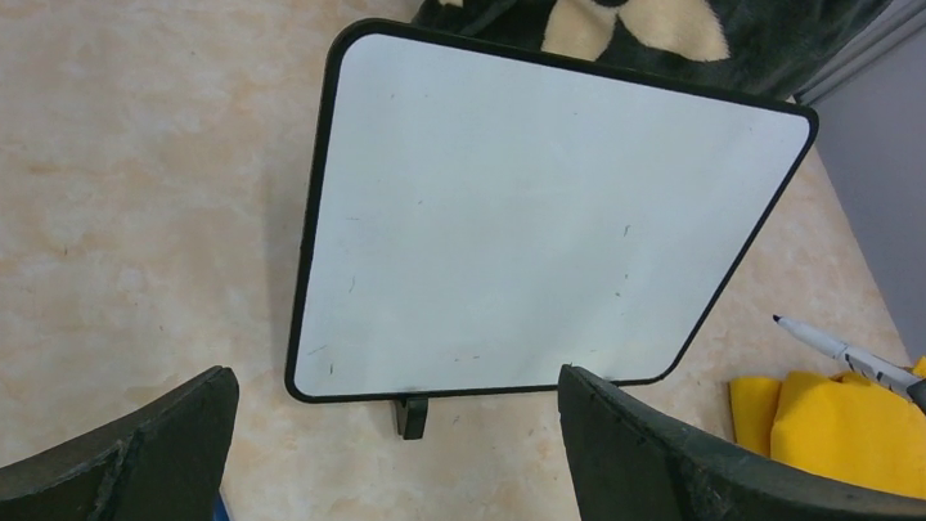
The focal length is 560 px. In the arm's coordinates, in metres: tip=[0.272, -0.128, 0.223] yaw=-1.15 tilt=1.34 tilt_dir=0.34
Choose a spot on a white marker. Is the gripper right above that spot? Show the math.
White marker: pixel (866, 363)
Going straight down, the gripper lands at: (272, 489)
Error right in the image ≈ 0.213 m
Error up in the image ≈ 0.036 m
Image right, in the arm's axes = (cos(yaw), sin(yaw)) = (cos(-1.15), sin(-1.15)) = (0.408, -0.913)
Image up, in the arm's axes = (-sin(yaw), cos(yaw)) = (0.913, 0.408)
Move = error right × image right + error up × image up = 0.213 × (0.408, -0.913) + 0.036 × (0.913, 0.408) = (0.120, -0.180) m
Goal = tip + move = (0.272, -0.128) + (0.120, -0.180) = (0.392, -0.308) m
Length of the move = √(0.120² + (-0.180)²) = 0.216 m
Lined up (within 0.02 m)? 0.216 ≥ 0.02, so no
